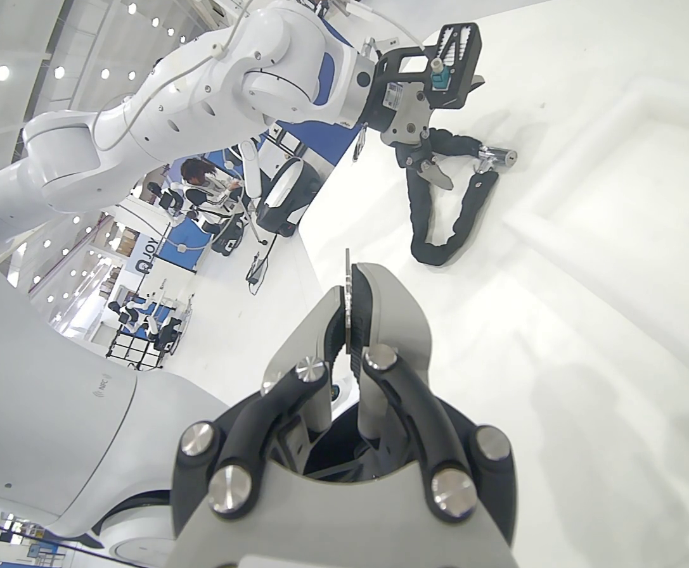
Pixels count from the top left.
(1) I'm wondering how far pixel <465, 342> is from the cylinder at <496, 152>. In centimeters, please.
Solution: The distance separating the cylinder at <496, 152> and pixel <465, 342> is roughly 23.2 cm.
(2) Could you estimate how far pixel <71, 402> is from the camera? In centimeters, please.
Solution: Measured from the camera, pixel <71, 402> is 33.8 cm away.
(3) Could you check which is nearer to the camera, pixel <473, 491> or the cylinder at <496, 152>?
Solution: Comparing pixel <473, 491> and the cylinder at <496, 152>, the smaller distance from the camera belongs to pixel <473, 491>.
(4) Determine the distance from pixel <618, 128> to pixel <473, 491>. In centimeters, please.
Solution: The straight-line distance between pixel <618, 128> and pixel <473, 491> is 32.9 cm.
